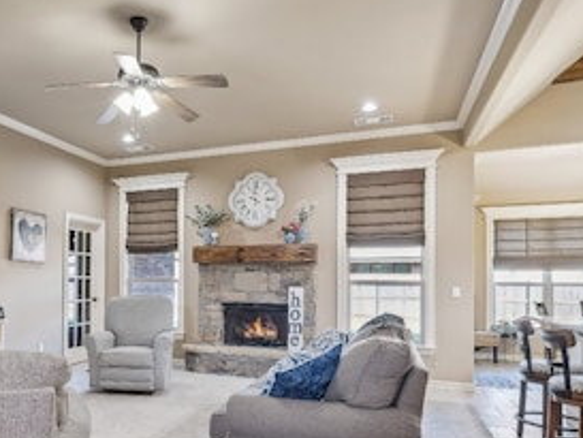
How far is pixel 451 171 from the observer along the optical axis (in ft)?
20.4

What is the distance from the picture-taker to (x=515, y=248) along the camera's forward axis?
362 inches

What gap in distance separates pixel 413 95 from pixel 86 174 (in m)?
4.00

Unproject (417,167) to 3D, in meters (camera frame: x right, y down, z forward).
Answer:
(1.28, -0.52, 6.27)

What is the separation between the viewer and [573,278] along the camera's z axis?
9.11 metres

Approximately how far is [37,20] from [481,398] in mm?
5258

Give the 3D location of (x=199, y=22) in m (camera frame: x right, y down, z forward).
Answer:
(-0.67, -1.31, 3.47)

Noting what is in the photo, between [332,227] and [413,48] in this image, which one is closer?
[413,48]

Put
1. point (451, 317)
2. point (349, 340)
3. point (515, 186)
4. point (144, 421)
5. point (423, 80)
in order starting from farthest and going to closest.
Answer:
1. point (515, 186)
2. point (451, 317)
3. point (423, 80)
4. point (144, 421)
5. point (349, 340)

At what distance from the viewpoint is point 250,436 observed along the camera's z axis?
2315 millimetres

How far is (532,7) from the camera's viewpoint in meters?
3.25

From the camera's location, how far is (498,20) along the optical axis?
3871mm

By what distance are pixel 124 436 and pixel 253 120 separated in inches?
143

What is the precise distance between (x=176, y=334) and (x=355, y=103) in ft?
11.4

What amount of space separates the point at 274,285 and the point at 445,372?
208 centimetres

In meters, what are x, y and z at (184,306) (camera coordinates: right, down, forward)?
(-1.47, 1.18, 6.44)

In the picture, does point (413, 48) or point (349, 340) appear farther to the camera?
point (413, 48)

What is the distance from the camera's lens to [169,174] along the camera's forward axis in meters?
6.69

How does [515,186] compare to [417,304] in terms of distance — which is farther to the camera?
[515,186]

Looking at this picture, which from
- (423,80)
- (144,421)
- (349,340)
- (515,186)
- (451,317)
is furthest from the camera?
(515,186)

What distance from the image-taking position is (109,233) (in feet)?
22.1

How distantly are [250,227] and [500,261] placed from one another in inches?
185

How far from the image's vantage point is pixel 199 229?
642 cm
